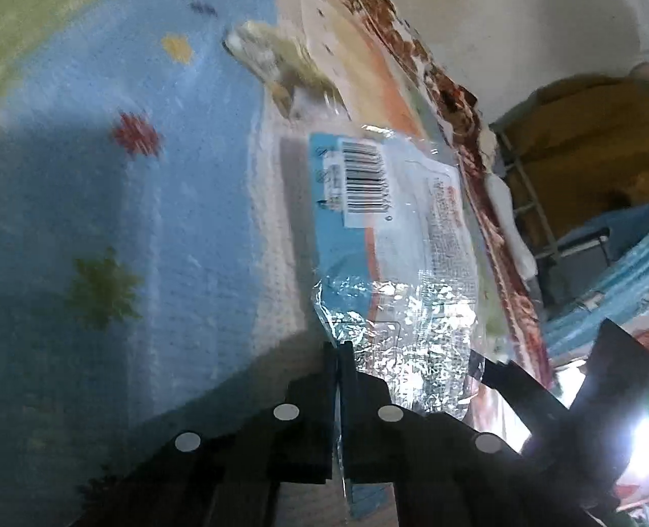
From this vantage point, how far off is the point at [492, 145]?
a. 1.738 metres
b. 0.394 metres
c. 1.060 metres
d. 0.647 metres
c
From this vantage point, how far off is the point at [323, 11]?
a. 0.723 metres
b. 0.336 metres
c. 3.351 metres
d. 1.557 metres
b
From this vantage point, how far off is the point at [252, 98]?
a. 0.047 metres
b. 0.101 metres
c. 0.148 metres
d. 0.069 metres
c
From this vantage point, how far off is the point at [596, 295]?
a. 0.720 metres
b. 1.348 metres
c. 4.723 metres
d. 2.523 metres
a
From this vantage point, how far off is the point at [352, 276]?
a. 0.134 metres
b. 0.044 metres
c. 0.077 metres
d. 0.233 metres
a
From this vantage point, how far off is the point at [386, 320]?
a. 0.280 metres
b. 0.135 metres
b
